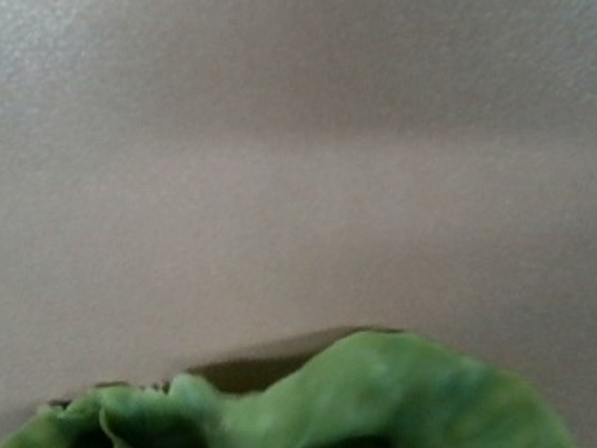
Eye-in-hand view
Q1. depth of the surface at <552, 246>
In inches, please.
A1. About 5.6 in from the camera.

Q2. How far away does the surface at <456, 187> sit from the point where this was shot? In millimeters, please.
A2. Looks like 139 mm.

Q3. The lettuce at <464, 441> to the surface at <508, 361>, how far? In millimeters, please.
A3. My estimate is 19 mm.

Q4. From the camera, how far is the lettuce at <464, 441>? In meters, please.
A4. Somewhere near 0.141 m.

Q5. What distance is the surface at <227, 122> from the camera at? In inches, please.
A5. 5.3 in.

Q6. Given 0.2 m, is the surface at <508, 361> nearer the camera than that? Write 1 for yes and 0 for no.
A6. 1

